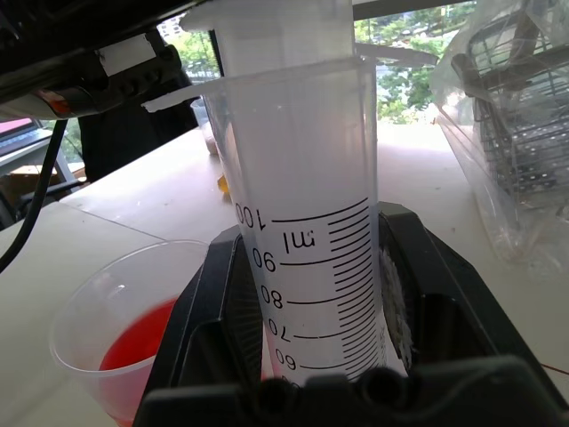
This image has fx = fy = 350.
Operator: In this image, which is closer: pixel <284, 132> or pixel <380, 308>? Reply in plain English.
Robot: I'd say pixel <284, 132>.
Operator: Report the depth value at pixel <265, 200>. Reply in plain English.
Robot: 72 millimetres.
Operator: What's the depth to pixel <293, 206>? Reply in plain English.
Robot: Close to 71 millimetres.
